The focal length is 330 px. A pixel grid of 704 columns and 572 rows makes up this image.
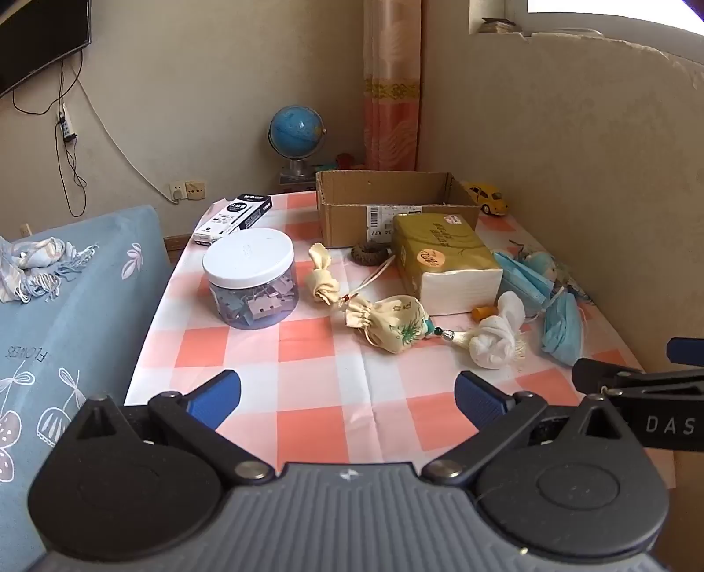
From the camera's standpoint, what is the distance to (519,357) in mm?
303

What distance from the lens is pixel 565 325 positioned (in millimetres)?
288

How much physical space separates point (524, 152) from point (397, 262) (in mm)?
341

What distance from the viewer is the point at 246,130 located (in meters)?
1.214

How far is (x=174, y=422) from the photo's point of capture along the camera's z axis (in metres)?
0.074

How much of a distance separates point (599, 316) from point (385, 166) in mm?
819

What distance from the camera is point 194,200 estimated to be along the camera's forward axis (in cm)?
136.2

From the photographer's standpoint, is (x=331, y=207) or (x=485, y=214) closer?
(x=331, y=207)

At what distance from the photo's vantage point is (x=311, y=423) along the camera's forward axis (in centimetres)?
25.5

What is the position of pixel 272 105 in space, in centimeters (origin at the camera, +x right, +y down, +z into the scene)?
(-31.4, -78.8, 116.8)

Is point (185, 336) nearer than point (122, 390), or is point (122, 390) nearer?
point (185, 336)

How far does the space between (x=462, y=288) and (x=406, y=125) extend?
0.805 m

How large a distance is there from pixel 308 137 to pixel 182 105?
1.921ft

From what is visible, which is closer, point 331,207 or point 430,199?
point 331,207

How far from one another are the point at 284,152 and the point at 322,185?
2.459 feet

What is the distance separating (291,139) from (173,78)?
2.036 feet

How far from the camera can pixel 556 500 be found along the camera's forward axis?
0.141 ft

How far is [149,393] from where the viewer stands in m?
0.271

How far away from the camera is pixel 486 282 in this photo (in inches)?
13.03

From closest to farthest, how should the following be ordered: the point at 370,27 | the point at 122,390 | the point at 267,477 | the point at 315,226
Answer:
the point at 267,477
the point at 315,226
the point at 122,390
the point at 370,27

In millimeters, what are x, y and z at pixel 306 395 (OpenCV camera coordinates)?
(-37, 87, 277)

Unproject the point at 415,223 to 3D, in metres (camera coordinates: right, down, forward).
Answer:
(0.083, -0.089, 0.393)

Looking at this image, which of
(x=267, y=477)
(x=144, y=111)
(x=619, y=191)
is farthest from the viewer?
(x=144, y=111)
